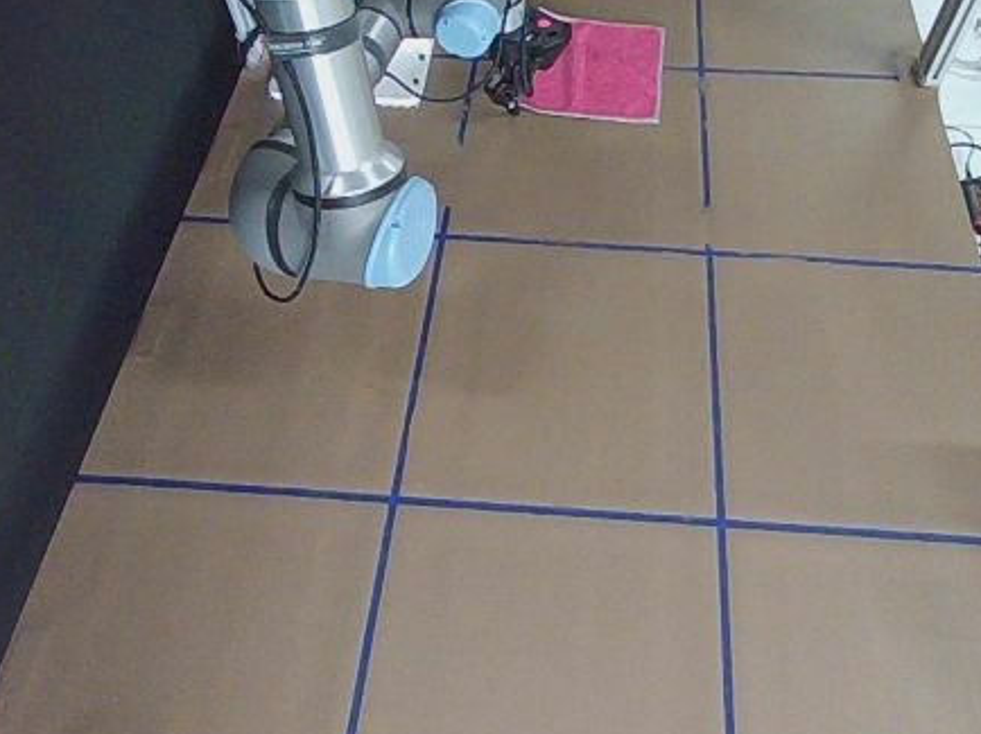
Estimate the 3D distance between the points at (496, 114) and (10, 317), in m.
0.753
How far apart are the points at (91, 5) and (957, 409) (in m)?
1.272
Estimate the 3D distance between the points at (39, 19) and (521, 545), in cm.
86.0
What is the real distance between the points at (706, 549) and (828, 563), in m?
0.142
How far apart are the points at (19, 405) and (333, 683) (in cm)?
53.7
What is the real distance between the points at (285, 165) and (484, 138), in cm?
50.1
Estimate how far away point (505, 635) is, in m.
0.934
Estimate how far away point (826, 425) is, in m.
1.082
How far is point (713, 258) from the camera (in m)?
1.232
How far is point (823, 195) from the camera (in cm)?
130.5
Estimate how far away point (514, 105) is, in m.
1.345
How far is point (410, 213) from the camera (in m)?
0.828
